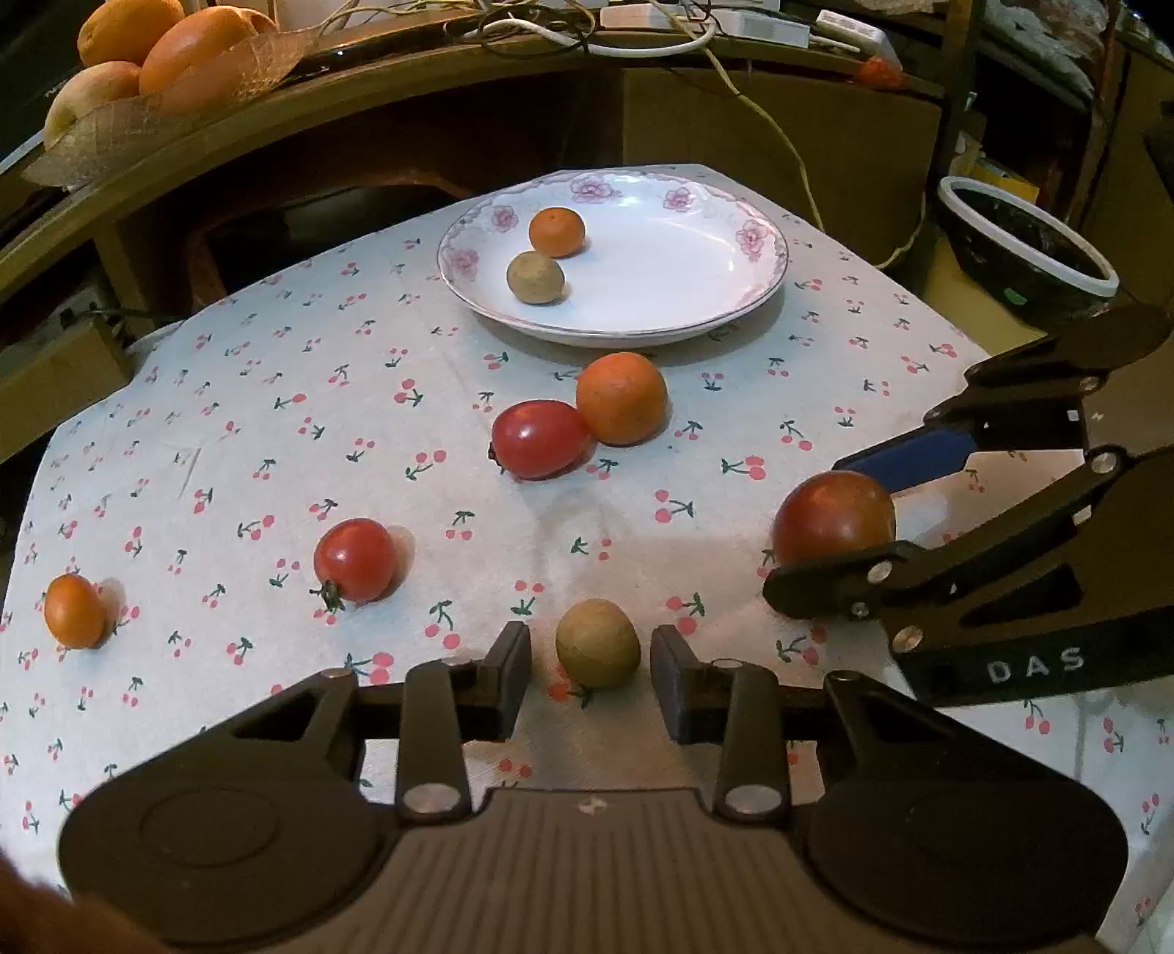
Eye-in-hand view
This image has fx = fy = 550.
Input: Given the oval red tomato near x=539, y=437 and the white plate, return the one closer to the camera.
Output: The oval red tomato.
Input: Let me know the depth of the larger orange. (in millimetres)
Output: 195 mm.
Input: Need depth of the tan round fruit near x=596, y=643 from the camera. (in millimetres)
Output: 144 mm.
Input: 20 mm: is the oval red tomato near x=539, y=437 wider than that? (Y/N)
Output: Y.
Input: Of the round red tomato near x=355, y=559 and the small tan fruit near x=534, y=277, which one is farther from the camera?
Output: The small tan fruit.
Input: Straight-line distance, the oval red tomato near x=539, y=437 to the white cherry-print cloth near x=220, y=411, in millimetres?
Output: 187 mm.
